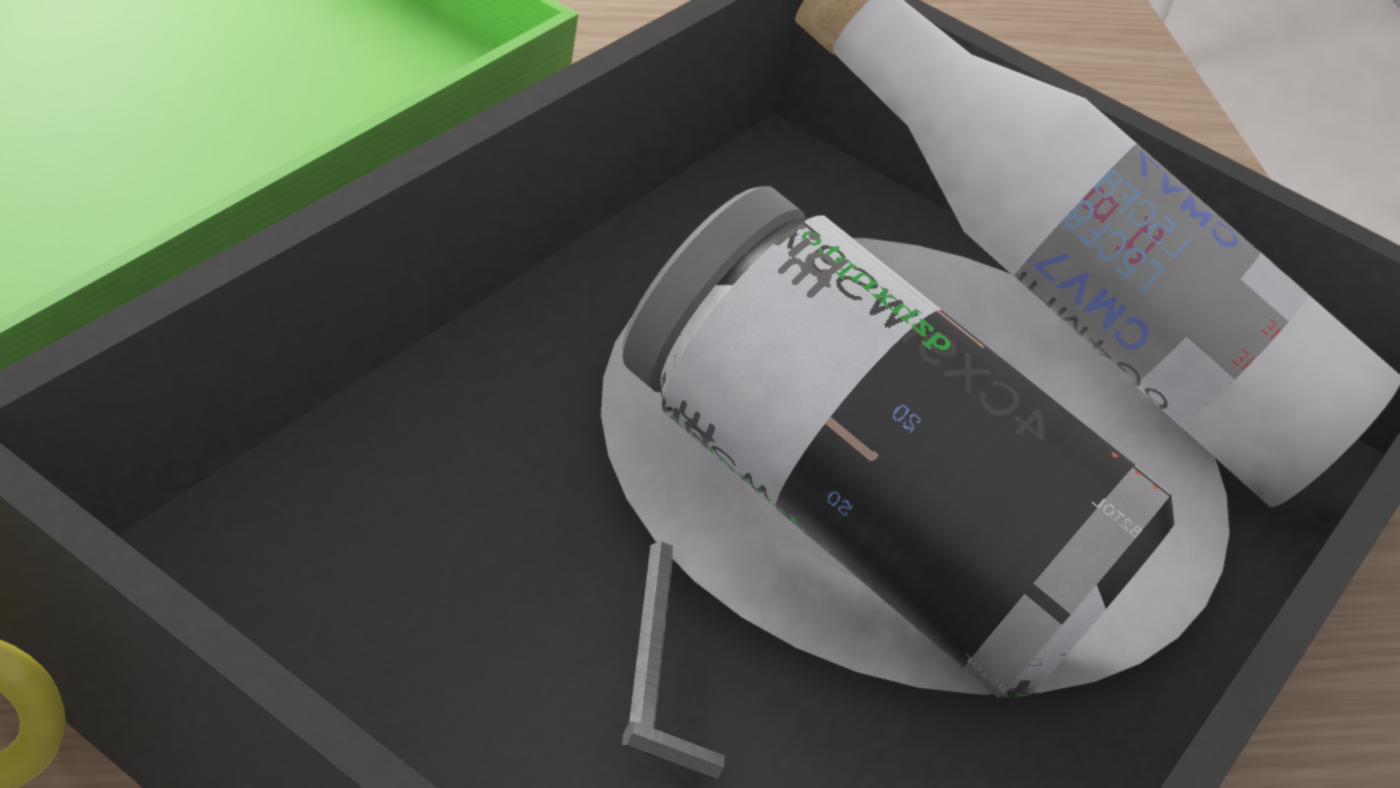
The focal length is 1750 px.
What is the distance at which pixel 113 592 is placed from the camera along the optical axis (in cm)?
40.5

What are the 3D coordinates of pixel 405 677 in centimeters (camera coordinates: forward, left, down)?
(48.8, 8.2, 7.9)

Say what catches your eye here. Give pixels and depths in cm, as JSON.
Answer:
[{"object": "bottle", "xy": [1122, 252], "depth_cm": 56.5}, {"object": "hex key", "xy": [649, 679], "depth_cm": 47.9}]

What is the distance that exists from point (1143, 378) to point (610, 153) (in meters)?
0.204

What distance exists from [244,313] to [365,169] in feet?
0.464

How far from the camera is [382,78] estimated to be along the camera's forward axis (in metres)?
0.701

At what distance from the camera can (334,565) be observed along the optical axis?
51.3 cm

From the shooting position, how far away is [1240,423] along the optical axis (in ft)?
1.853

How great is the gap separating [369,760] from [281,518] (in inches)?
6.17

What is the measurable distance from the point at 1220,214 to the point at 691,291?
24.2 cm

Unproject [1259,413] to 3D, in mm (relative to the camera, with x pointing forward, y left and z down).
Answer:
(560, -179, 6)

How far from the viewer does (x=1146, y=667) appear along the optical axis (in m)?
0.539

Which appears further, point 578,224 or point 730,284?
point 578,224

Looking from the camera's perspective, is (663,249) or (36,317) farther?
(663,249)

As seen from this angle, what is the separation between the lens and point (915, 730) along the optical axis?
505mm

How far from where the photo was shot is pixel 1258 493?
1.911 feet

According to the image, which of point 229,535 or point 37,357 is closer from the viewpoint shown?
point 37,357

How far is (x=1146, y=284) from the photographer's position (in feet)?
1.850
